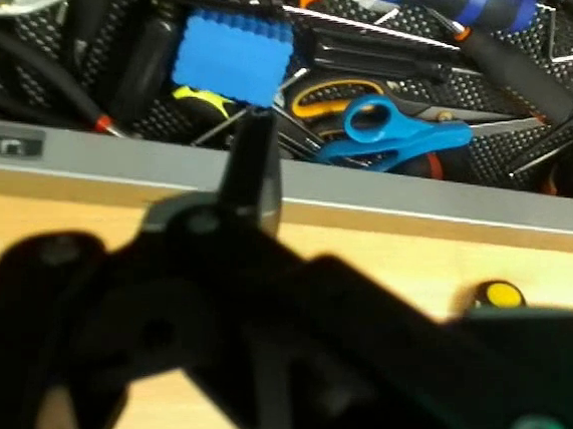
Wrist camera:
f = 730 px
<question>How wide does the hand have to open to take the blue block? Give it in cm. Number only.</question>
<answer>6.3</answer>
